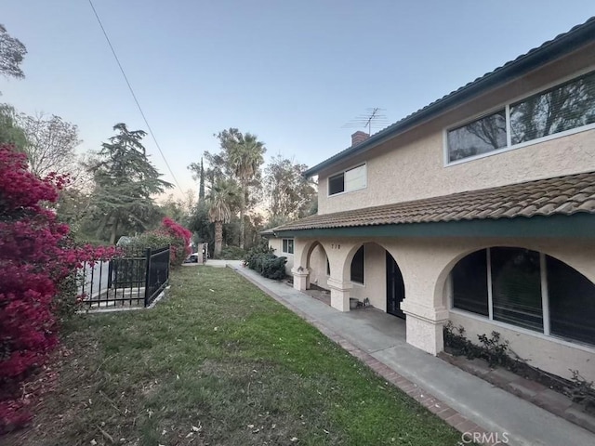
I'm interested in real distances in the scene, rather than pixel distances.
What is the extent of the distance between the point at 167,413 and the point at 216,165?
40113 millimetres

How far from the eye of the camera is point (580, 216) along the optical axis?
10.3 feet

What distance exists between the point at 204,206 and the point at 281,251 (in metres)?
17.7

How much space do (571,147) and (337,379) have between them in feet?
20.1

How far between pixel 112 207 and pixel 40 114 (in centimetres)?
1039

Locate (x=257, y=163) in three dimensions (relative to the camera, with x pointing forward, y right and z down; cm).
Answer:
(3062, -476, -722)

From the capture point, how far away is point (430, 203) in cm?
656

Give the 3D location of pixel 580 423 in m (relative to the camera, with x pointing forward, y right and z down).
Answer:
(3.59, 3.99, 2.83)

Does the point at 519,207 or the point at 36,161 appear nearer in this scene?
the point at 519,207

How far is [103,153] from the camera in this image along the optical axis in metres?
30.8

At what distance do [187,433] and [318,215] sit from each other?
1091cm

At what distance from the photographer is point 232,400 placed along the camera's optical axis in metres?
3.84

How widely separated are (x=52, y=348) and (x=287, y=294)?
833 centimetres

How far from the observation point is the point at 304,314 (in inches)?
342

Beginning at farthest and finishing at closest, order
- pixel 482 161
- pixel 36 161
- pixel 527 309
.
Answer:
pixel 36 161 → pixel 482 161 → pixel 527 309

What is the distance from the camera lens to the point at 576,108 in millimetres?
4801

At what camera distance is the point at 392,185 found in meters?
8.85

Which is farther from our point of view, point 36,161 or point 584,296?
point 36,161

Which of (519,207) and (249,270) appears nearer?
(519,207)

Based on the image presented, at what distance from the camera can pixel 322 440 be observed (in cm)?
312

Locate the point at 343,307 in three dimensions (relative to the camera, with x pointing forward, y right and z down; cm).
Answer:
(916, 166, 303)

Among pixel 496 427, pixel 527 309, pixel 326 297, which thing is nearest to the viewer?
pixel 496 427

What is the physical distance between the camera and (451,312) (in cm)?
660
